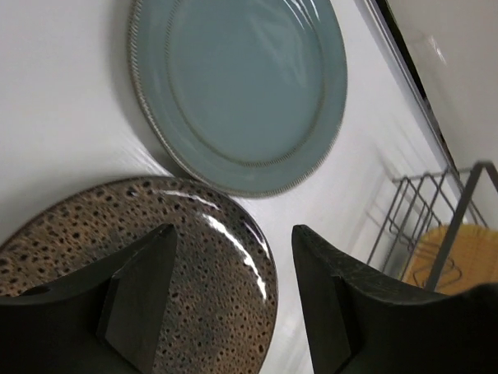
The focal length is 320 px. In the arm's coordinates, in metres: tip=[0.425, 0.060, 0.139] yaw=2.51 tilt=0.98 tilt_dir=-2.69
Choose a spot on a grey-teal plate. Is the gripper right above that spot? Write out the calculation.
Grey-teal plate: at (244, 84)
Going straight down, the gripper lands at: (153, 209)
Error right in the picture: about 0.087 m
Error up in the picture: about 0.105 m
Picture right, in the arm's axes = (cos(yaw), sin(yaw)) = (cos(2.51), sin(2.51)) = (-0.807, 0.590)
Picture up, in the arm's axes = (-sin(yaw), cos(yaw)) = (-0.590, -0.807)
Move = error right * picture right + error up * picture up = 0.087 * (-0.807, 0.590) + 0.105 * (-0.590, -0.807) = (-0.132, -0.033) m
Goal = tip + move = (0.425, 0.060) + (-0.132, -0.033) = (0.293, 0.027) m
Length of the move = sqrt((-0.132)^2 + (-0.033)^2) = 0.136 m
Lined up (within 0.02 m)? 0.136 >= 0.02, so no
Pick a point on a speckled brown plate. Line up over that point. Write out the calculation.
Speckled brown plate: at (200, 279)
Going straight down, the gripper lands at: (153, 209)
Error right in the picture: about 0.043 m
Error up in the picture: about -0.065 m
Picture right, in the arm's axes = (cos(yaw), sin(yaw)) = (cos(2.51), sin(2.51)) = (-0.807, 0.590)
Picture up, in the arm's axes = (-sin(yaw), cos(yaw)) = (-0.590, -0.807)
Move = error right * picture right + error up * picture up = 0.043 * (-0.807, 0.590) + (-0.065) * (-0.590, -0.807) = (0.004, 0.078) m
Goal = tip + move = (0.425, 0.060) + (0.004, 0.078) = (0.429, 0.138) m
Length of the move = sqrt(0.004^2 + 0.078^2) = 0.078 m
Lined up before the move (within 0.02 m)? 0.078 >= 0.02, so no
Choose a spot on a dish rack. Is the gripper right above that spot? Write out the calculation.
Dish rack: at (416, 216)
Going straight down, the gripper lands at: (153, 209)
Error right in the picture: about 0.404 m
Error up in the picture: about -0.039 m
Picture right, in the arm's axes = (cos(yaw), sin(yaw)) = (cos(2.51), sin(2.51)) = (-0.807, 0.590)
Picture up, in the arm's axes = (-sin(yaw), cos(yaw)) = (-0.590, -0.807)
Move = error right * picture right + error up * picture up = 0.404 * (-0.807, 0.590) + (-0.039) * (-0.590, -0.807) = (-0.303, 0.270) m
Goal = tip + move = (0.425, 0.060) + (-0.303, 0.270) = (0.122, 0.330) m
Length of the move = sqrt((-0.303)^2 + 0.270^2) = 0.406 m
Lined up (within 0.02 m)? 0.406 >= 0.02, so no
